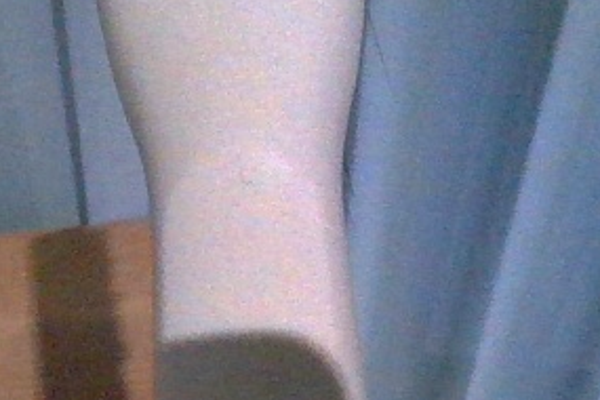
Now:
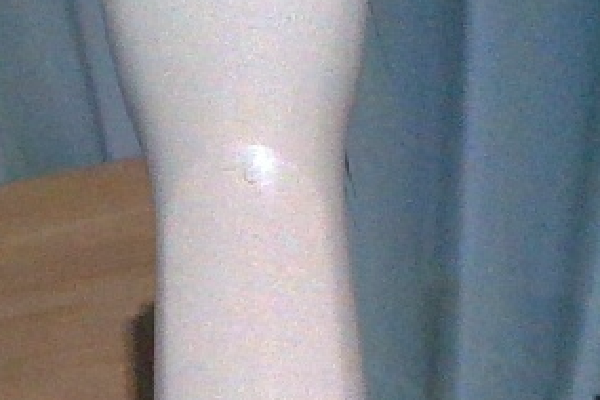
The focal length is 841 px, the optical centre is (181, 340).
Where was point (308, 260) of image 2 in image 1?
moved
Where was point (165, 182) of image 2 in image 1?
moved
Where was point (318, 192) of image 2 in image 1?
moved
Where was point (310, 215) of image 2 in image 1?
moved
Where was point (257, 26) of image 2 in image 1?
moved
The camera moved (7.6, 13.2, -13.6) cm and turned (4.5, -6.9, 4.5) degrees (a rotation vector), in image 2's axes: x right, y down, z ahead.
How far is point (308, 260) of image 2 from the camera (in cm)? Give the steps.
Match in image 1: it moved, so can't triangulate
Estimated depth ≈ 8.9 cm
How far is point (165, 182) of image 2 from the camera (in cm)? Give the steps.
Match in image 1: it moved, so can't triangulate
Estimated depth ≈ 9.8 cm
